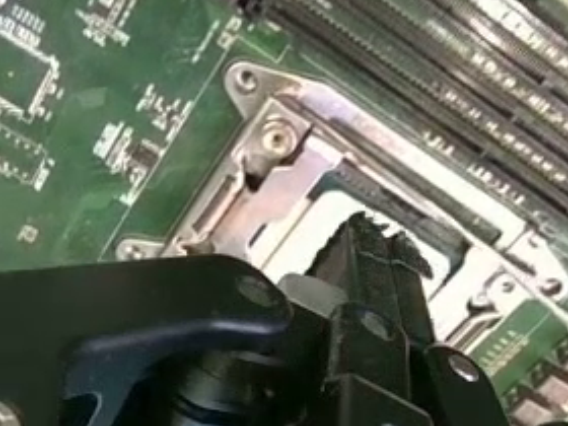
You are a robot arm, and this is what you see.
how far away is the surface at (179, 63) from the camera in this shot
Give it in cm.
18.8 cm
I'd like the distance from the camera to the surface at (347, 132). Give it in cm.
18.9 cm
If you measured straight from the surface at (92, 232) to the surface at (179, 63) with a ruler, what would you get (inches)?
2.0 in
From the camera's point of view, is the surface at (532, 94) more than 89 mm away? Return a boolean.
true
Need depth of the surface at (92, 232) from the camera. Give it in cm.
21.0 cm
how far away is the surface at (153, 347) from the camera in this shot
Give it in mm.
94 mm
